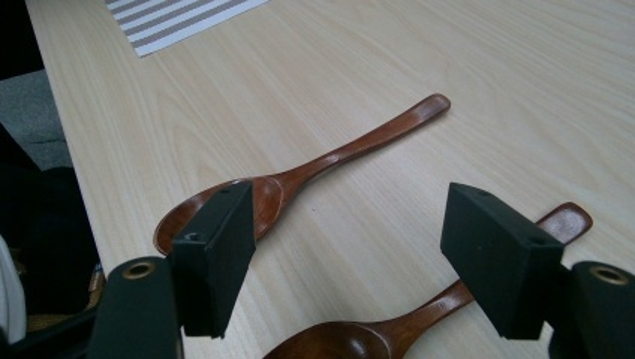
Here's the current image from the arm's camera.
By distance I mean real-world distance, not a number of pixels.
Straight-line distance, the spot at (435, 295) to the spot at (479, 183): 6.8 centimetres.
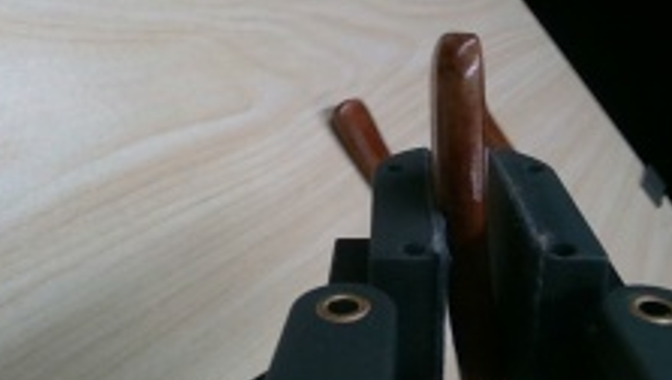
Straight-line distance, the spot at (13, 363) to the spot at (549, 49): 41.8 centimetres.
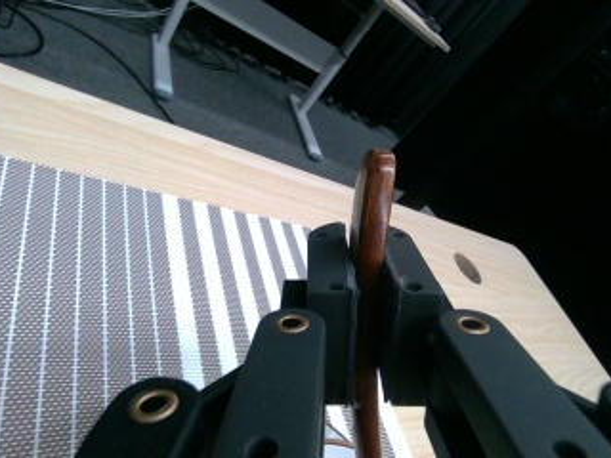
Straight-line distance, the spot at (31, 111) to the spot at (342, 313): 27.8 centimetres.
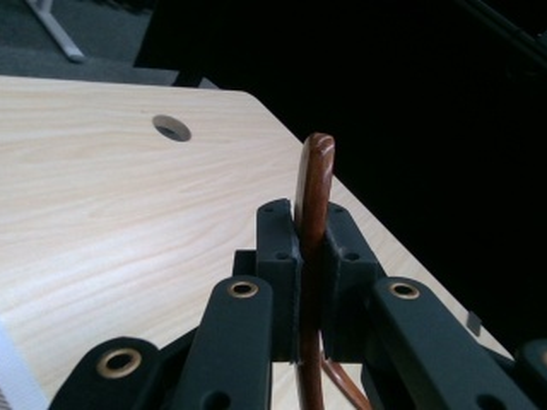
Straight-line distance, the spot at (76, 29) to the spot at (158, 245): 191.5 centimetres.
